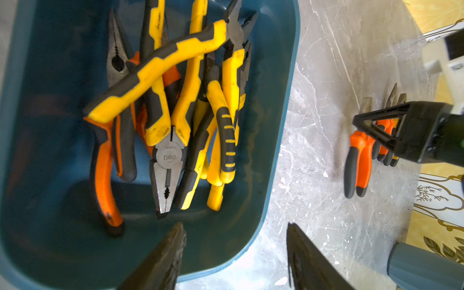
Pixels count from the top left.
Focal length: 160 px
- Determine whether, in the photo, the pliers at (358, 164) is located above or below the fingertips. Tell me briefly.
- The pliers at (358, 164) appears above the fingertips in the photo.
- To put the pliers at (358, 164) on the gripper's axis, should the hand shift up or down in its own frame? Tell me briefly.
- Move the gripper down.
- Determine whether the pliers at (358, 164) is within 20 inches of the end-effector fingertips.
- yes
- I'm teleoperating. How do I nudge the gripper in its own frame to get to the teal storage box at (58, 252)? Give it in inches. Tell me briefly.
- 4.3 inches left, 0.6 inches down and 0.1 inches back.
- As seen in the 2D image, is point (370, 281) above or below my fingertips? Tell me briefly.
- Point (370, 281) appears below the fingertips in the 2D image.
